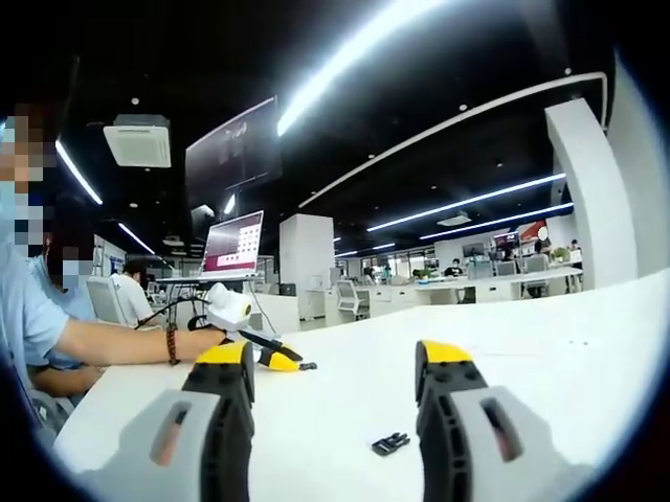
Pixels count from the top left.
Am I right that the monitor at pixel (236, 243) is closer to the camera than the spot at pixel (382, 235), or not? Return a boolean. true
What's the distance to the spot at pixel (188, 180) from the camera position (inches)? That's 35 in.
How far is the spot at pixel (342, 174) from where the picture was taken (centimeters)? Depth: 377 cm.
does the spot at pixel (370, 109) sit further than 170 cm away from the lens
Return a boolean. true
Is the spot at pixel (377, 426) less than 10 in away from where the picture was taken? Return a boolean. true
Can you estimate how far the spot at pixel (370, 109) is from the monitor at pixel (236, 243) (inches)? Around 92 in, point to point.
